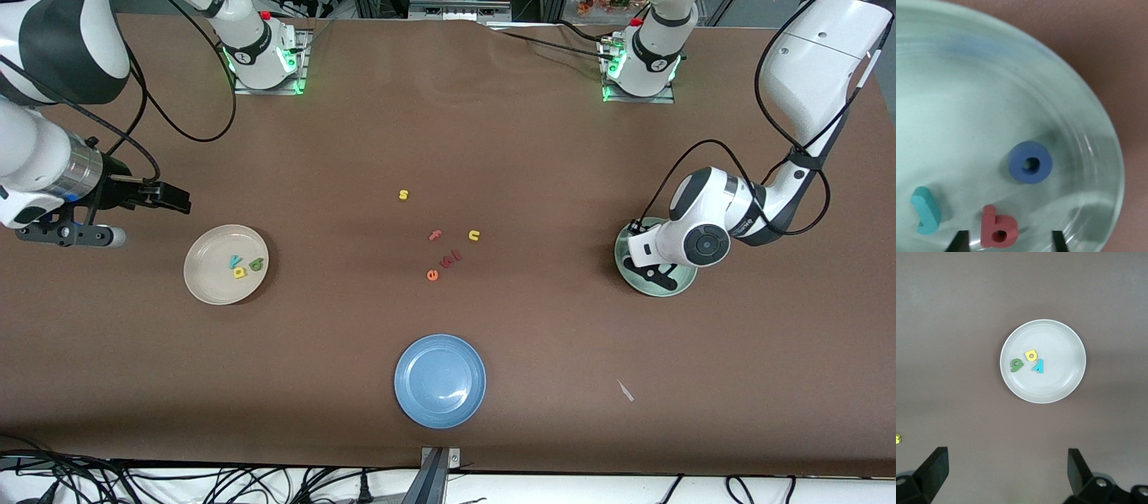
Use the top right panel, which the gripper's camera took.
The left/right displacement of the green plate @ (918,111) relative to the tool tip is 4.4 centimeters left.
